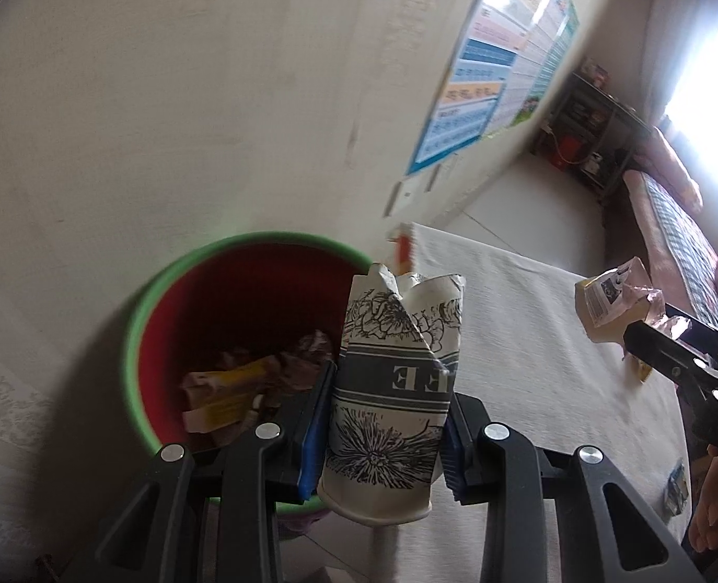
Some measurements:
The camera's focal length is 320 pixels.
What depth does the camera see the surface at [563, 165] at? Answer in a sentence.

The surface at [563, 165] is at a depth of 186.5 centimeters.

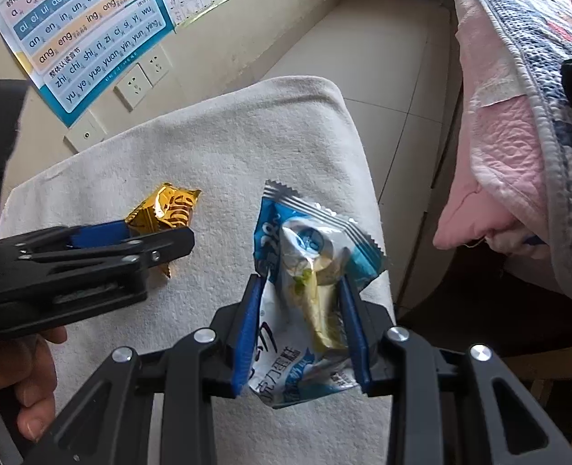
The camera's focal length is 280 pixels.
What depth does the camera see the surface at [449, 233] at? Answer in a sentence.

The surface at [449, 233] is at a depth of 21.4 centimeters.

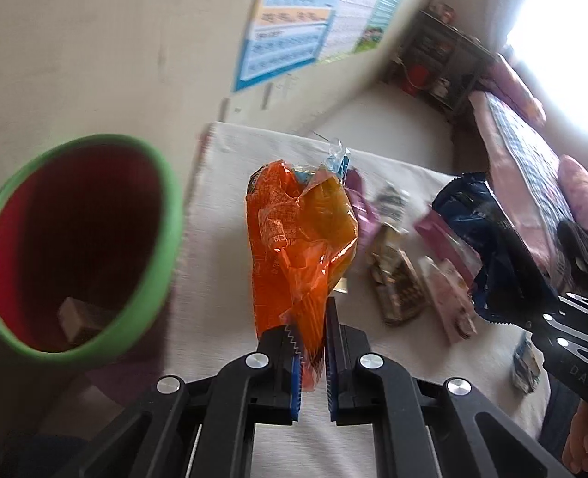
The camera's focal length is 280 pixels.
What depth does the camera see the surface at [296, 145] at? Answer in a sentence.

The surface at [296, 145] is at a depth of 39.5 centimeters.

